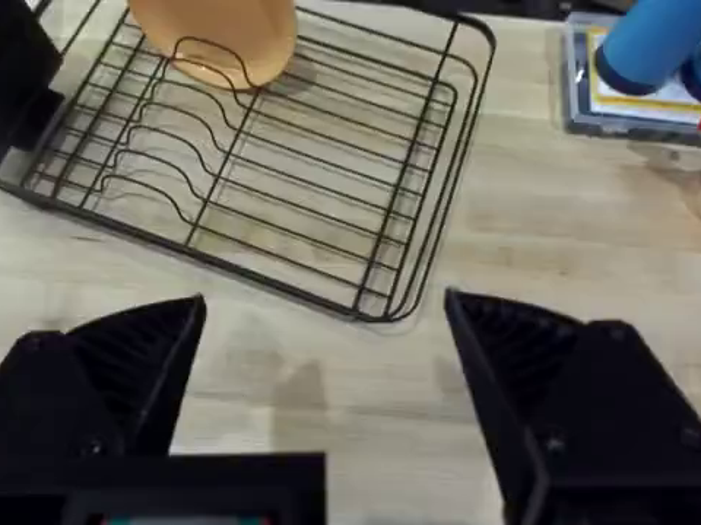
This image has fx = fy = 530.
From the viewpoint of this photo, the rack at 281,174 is 0.533 metres away.
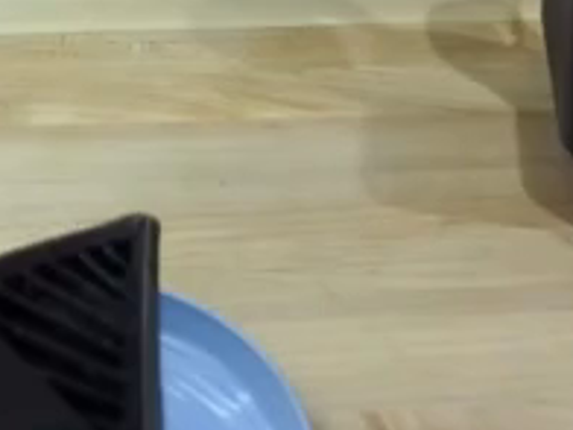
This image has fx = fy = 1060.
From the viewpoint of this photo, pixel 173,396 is 0.382 metres away.
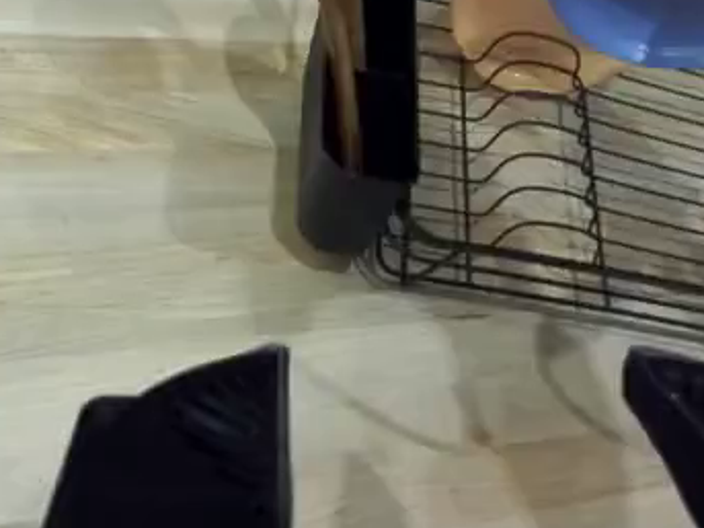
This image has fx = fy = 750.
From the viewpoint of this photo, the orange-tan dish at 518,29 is 0.600 metres away.
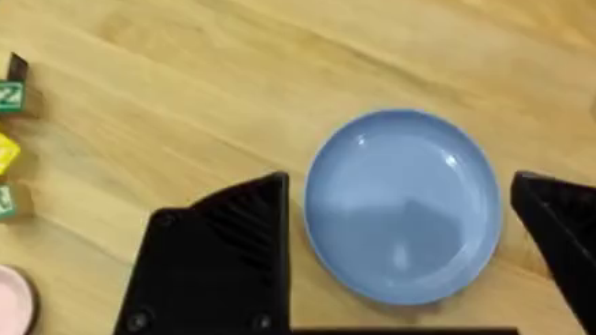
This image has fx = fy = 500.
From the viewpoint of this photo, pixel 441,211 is 0.461 metres away.
